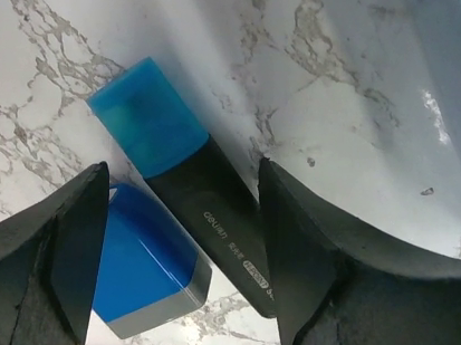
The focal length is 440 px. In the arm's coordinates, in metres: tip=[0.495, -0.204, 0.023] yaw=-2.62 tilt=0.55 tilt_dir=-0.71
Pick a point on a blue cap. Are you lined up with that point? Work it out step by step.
Blue cap: at (140, 107)
Where the gripper would land: (182, 172)
Error right in the image ≈ -0.011 m
Error up in the image ≈ 0.025 m
Image right, in the arm's axes = (cos(yaw), sin(yaw)) = (cos(-2.62), sin(-2.62)) = (-0.867, -0.498)
Image up, in the arm's axes = (-sin(yaw), cos(yaw)) = (0.498, -0.867)
Move = error right * image right + error up * image up = -0.011 * (-0.867, -0.498) + 0.025 * (0.498, -0.867) = (0.022, -0.016) m
Target = tip + move = (0.495, -0.204) + (0.022, -0.016) = (0.517, -0.220) m
Length of the move = sqrt(0.022^2 + (-0.016)^2) = 0.027 m
Lined up (within 0.02 m)? 0.027 >= 0.02, so no
